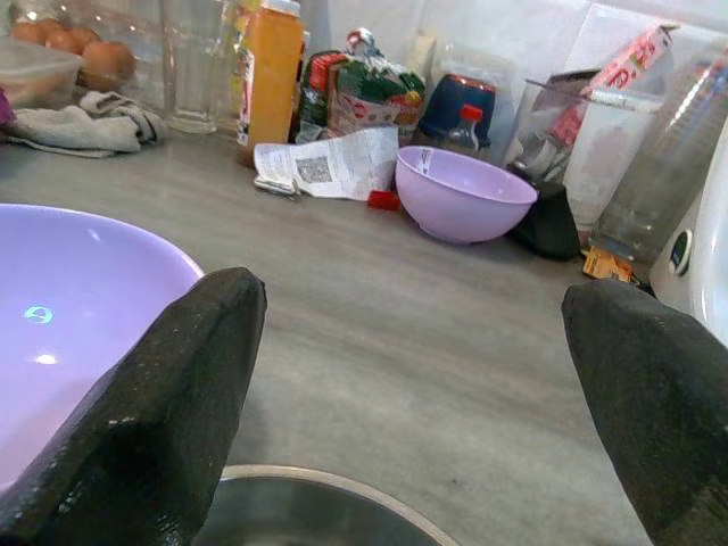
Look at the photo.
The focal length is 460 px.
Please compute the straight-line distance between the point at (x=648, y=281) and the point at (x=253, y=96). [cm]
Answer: 46.0 centimetres
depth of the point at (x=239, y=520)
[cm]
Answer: 14.4 centimetres
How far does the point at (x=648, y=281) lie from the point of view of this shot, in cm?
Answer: 48.7 centimetres
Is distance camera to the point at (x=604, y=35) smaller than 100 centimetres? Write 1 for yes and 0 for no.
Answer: 1
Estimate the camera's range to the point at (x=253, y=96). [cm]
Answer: 48.0 centimetres
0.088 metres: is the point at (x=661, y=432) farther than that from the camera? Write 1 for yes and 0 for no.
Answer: 0
